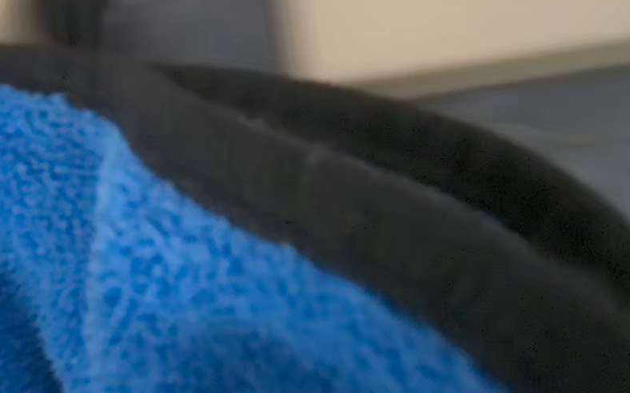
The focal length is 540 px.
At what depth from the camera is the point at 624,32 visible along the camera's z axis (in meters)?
0.10

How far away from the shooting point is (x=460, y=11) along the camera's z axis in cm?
10.0

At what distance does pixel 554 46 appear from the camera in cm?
10.0

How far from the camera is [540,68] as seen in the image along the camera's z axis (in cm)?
10.7

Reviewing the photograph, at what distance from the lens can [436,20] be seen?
10.0 cm

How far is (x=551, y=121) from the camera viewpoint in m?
0.12

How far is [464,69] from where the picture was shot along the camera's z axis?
103mm

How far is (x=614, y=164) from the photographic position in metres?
0.12

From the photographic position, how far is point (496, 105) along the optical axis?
114 millimetres
